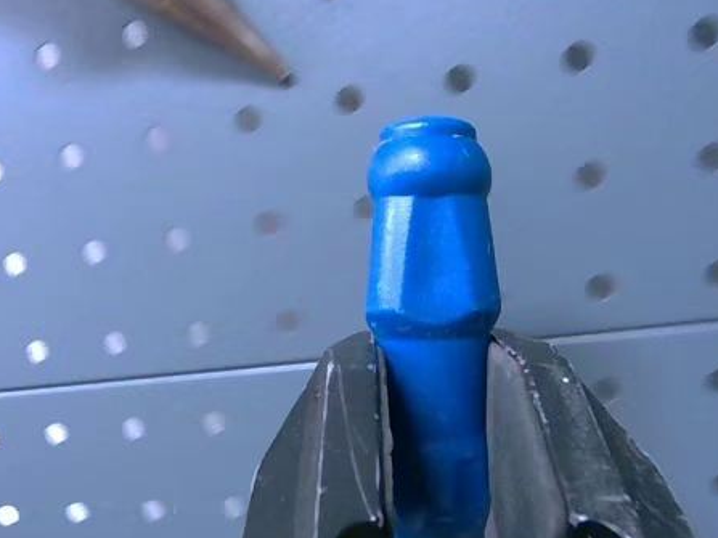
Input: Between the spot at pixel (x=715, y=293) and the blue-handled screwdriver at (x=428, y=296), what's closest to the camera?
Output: Pretty sure it's the blue-handled screwdriver at (x=428, y=296).
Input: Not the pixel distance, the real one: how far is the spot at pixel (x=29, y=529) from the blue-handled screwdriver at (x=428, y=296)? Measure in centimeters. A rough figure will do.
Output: About 15 cm apart.
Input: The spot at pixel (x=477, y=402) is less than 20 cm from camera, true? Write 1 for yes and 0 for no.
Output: 1
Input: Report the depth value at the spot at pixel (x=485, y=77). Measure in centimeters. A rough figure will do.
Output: 15 cm from the camera.
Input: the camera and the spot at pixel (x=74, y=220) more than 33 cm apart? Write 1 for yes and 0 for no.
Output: 0
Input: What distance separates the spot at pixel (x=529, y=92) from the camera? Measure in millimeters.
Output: Approximately 152 mm.
